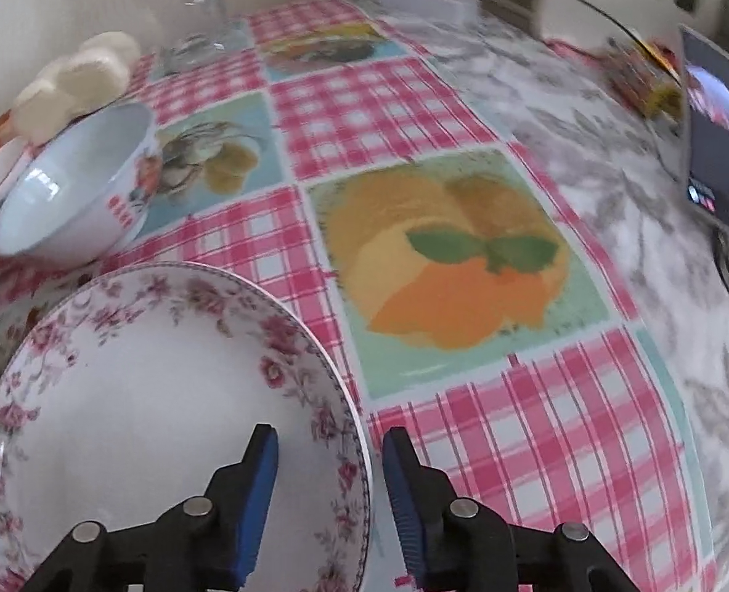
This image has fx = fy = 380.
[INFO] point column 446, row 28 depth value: 0.311 meters.
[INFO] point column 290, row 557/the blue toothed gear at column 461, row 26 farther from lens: Can't see any blue toothed gear.
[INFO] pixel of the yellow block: Not in the image.
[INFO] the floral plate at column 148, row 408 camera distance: 0.128 meters.
